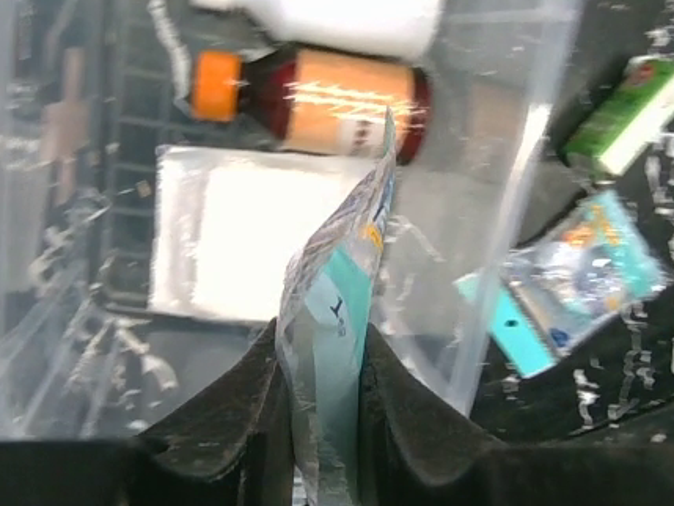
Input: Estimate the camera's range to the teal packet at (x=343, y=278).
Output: It's roughly 11 centimeters from the lens.
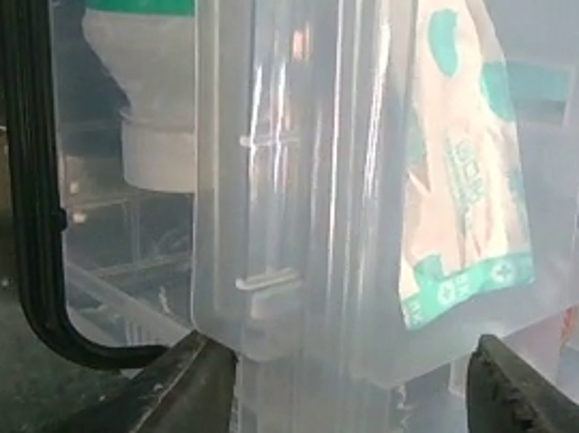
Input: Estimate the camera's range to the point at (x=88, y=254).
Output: It's roughly 23 centimeters from the lens.
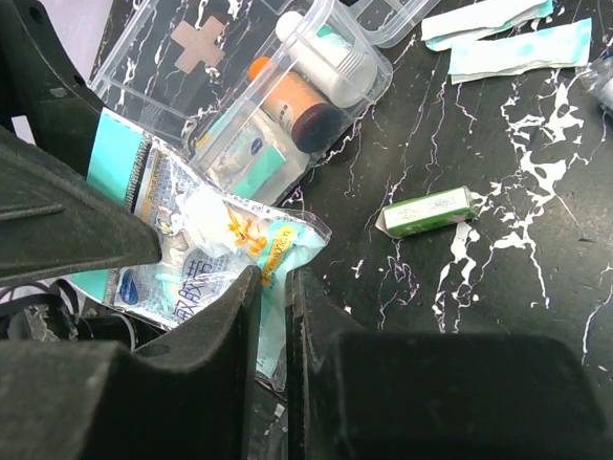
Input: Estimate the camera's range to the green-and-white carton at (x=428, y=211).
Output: It's roughly 28 centimeters from the lens.
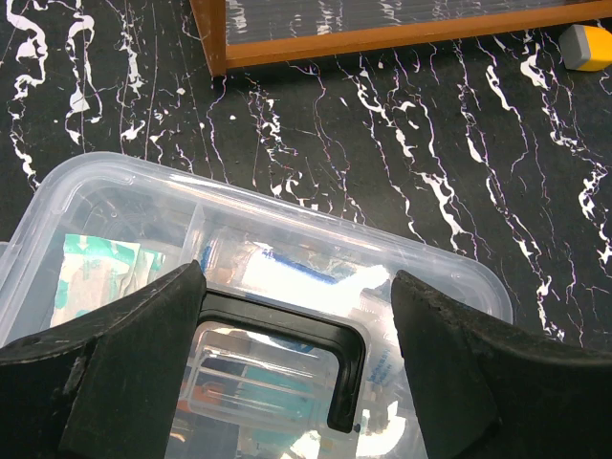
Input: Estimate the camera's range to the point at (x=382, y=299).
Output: It's roughly 17 centimeters from the lens.
